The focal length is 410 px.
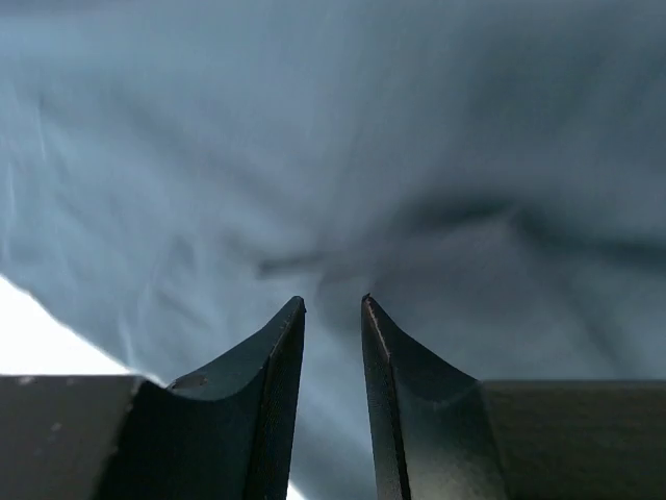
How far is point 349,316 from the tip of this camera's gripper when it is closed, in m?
0.025

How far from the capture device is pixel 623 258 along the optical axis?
0.124m

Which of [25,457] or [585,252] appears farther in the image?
[585,252]

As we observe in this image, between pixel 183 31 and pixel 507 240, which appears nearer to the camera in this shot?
pixel 507 240

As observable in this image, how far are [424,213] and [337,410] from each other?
10.2cm

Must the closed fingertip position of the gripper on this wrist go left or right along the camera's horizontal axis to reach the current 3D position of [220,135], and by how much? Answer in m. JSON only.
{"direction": "left", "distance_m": 0.053}

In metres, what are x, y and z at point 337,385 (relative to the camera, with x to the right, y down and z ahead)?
(0.000, 0.061, 0.186)

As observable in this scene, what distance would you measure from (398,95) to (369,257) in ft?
0.203

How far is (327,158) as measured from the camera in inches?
6.44

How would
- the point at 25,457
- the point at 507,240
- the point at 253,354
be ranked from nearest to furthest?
the point at 25,457, the point at 253,354, the point at 507,240

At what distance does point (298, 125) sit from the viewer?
0.167 m

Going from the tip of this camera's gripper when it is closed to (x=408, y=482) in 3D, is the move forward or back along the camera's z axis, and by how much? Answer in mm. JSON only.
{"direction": "back", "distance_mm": 82}

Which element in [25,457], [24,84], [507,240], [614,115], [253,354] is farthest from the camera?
[24,84]

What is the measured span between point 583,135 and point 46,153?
0.298 metres

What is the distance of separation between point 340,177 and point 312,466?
14.6cm

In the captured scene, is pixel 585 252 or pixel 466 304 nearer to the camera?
pixel 585 252

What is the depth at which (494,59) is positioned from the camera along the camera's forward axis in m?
0.130

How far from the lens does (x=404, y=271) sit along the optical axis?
0.518 ft

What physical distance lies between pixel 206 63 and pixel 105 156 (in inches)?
3.70

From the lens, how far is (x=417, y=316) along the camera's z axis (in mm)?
158

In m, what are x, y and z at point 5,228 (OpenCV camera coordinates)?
(-0.254, -0.018, 0.307)

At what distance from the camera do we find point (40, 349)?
335mm

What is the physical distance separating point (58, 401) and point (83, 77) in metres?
0.252

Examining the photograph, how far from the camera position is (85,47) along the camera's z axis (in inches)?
8.66

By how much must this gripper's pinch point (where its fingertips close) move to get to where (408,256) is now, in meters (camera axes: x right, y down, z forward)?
(0.028, -0.015, 0.007)

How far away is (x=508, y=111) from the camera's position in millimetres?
132

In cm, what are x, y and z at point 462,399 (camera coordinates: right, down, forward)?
(1.3, 1.5, 4.1)
